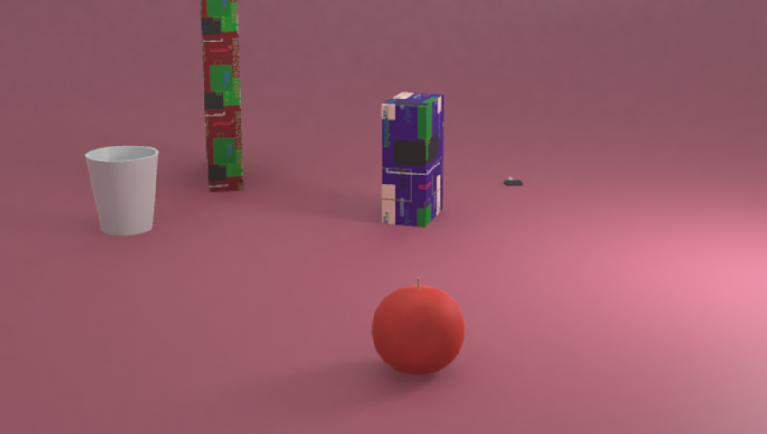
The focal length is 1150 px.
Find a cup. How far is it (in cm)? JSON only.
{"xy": [124, 187], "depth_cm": 143.0}
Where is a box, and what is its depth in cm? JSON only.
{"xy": [412, 158], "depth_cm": 146.7}
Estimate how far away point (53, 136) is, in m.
2.058
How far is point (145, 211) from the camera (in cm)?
145.8
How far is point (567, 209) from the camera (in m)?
1.572
